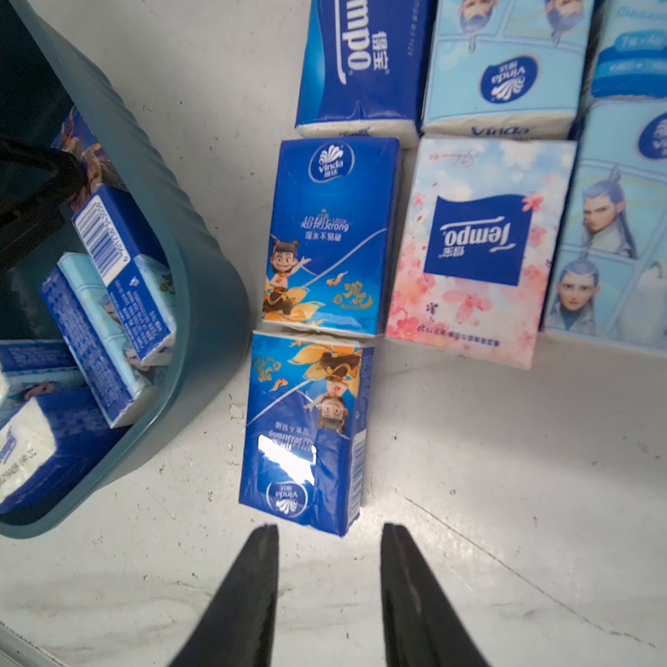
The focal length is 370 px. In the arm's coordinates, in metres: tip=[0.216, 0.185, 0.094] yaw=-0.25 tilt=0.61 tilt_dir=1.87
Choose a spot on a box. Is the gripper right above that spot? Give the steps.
Box: at (312, 373)
Spot straight below the gripper: (391, 460)
Error right in the image ≈ -0.026 m
Error up in the image ≈ 0.038 m
Image right, in the arm's axes = (cos(yaw), sin(yaw)) = (cos(-0.25), sin(-0.25)) = (0.969, -0.247)
Image up, in the arm's axes = (-sin(yaw), cos(yaw)) = (0.247, 0.969)
Move = error right × image right + error up × image up = -0.026 × (0.969, -0.247) + 0.038 × (0.247, 0.969) = (-0.016, 0.043) m
Target = tip + move = (0.216, 0.185) + (-0.016, 0.043) = (0.200, 0.228) m
Distance to move = √((-0.016)² + 0.043²) = 0.046 m
Lined up (within 0.02 m)? 0.046 ≥ 0.02, so no
